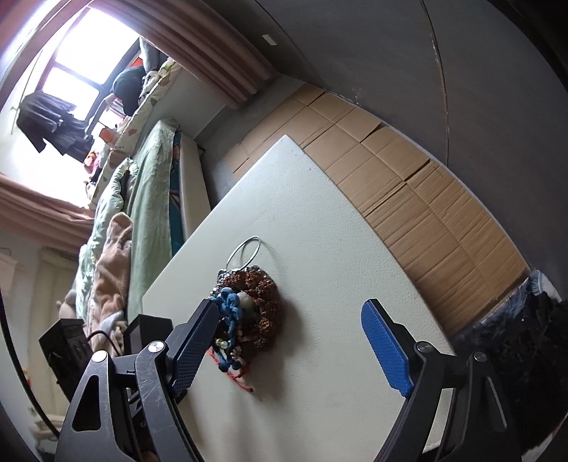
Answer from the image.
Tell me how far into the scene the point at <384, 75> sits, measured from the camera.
426 millimeters.
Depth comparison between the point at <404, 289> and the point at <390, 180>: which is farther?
The point at <390, 180>.
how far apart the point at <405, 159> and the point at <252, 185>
573 millimeters.
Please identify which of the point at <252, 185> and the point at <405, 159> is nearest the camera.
The point at <252, 185>.
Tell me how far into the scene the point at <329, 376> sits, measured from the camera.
148 millimeters.
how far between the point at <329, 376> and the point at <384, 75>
679 millimeters.
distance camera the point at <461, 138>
346 millimeters.
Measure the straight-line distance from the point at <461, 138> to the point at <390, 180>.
283 millimeters.
